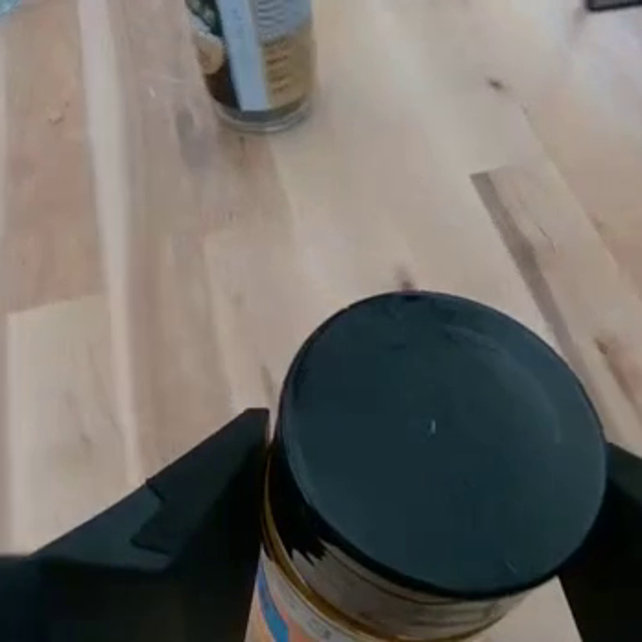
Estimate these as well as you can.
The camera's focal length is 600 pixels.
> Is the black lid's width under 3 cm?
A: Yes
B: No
B
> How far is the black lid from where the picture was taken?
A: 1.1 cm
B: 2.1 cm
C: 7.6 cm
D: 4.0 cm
C
